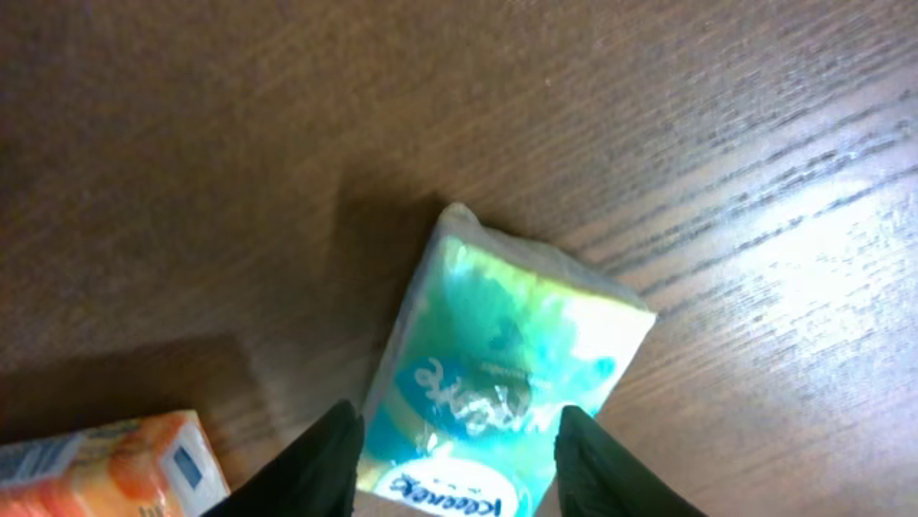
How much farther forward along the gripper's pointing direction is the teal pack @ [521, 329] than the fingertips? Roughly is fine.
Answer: Around 0.01m.
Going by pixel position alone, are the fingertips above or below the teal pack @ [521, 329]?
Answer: Below.
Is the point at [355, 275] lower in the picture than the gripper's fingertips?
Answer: No.
